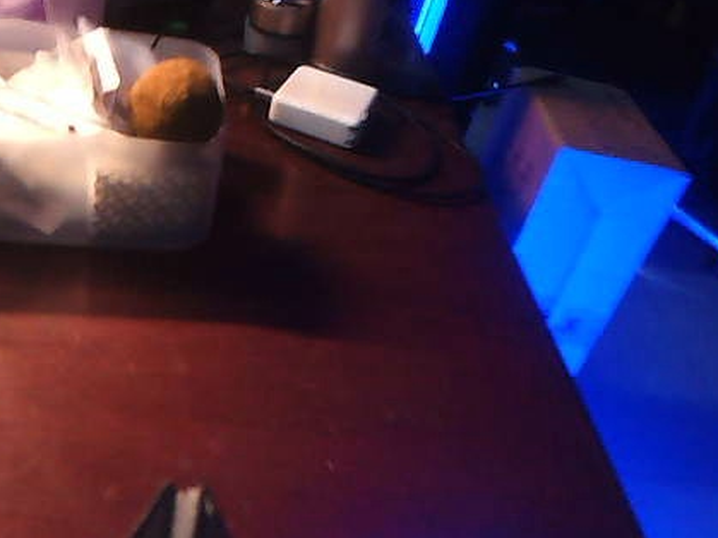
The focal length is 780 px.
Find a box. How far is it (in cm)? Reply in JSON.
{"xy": [26, 194], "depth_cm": 47.2}
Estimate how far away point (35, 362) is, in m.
0.415
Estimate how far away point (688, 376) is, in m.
1.662
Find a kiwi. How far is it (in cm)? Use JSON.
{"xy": [173, 101], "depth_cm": 46.2}
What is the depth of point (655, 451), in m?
1.469
